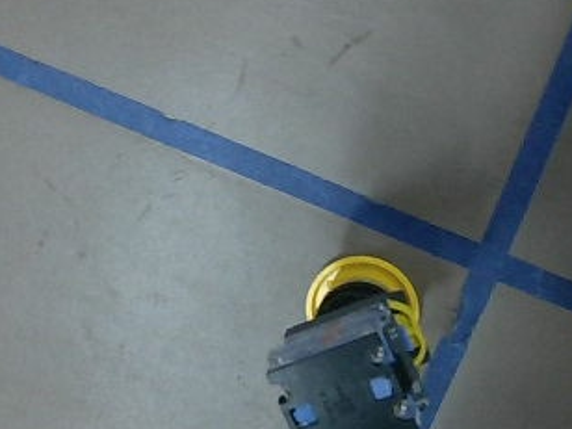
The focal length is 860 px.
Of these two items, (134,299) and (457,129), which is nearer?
(457,129)

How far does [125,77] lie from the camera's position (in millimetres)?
296

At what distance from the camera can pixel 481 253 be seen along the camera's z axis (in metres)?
0.290

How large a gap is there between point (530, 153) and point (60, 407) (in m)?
0.193

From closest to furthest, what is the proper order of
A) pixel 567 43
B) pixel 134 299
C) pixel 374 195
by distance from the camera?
pixel 567 43
pixel 374 195
pixel 134 299

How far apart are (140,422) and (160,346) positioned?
3.1 cm

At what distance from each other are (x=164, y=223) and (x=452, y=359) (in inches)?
4.39

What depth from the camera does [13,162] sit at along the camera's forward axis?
1.013 ft

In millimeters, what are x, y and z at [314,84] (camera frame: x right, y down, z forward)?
(10, -43, 287)

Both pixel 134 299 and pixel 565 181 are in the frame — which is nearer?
pixel 565 181

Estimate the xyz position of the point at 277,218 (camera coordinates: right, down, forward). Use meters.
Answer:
(-0.003, 0.001, 0.299)

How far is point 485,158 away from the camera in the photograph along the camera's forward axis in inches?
11.16

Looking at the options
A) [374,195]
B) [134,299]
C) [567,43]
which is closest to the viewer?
[567,43]

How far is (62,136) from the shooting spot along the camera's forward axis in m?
0.304

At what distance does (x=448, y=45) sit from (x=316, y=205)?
0.229ft

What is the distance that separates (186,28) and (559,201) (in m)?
0.137

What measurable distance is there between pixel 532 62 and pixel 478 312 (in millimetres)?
87

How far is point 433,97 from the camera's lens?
28.2 centimetres

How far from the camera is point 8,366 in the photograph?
326 mm

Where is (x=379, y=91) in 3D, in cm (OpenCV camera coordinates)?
(3.1, -4.1, 28.4)

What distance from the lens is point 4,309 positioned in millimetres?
322

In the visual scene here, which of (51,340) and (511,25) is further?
(51,340)

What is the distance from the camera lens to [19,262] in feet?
1.039
